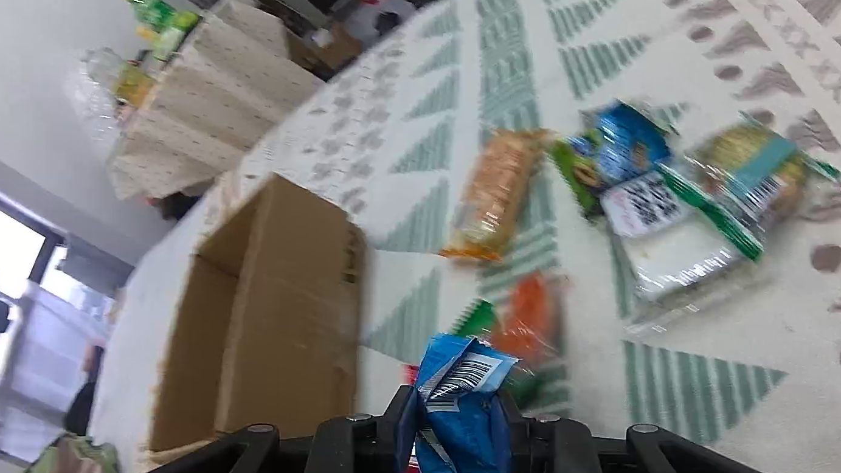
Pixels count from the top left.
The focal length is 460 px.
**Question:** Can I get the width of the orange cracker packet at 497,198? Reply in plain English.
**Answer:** About 4.0cm, judging by the image.

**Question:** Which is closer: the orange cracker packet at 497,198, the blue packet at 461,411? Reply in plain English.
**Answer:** The nearer one is the blue packet.

